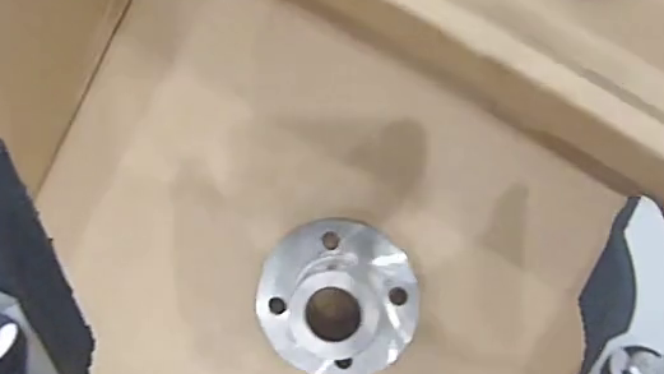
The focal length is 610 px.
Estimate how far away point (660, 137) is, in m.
0.138
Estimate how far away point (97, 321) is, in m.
0.229
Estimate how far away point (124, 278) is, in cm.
22.6
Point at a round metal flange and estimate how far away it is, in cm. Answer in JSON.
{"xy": [339, 294], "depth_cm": 21.5}
